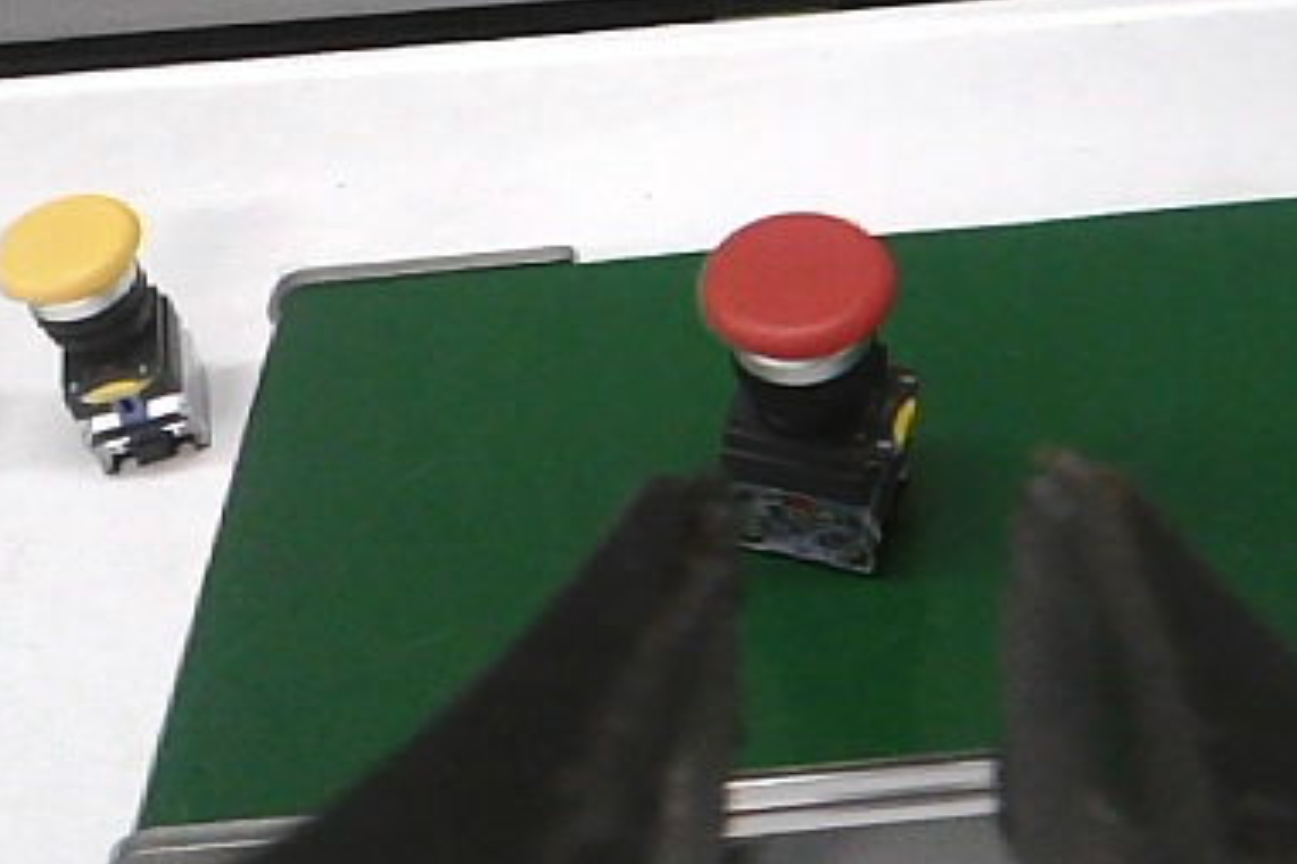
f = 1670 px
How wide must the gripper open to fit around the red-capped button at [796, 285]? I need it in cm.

Probably around 3.9cm.

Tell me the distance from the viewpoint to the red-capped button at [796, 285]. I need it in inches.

I'd say 13.1in.

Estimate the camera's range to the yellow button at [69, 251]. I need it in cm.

43.8cm or so.

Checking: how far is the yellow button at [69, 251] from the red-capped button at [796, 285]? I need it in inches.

Close to 8.6in.

